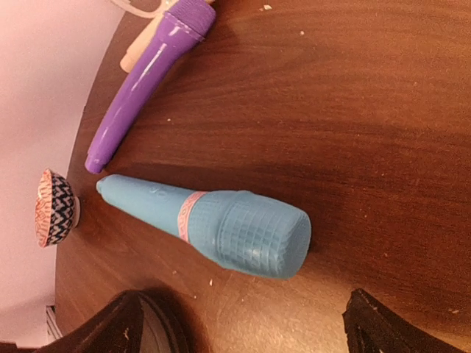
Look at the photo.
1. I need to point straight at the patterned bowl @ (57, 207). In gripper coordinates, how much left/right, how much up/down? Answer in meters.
left 0.237 meters and down 0.057 meters
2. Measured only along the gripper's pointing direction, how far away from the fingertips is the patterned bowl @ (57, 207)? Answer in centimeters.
16.0 centimeters
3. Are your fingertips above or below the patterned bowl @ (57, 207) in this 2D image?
below
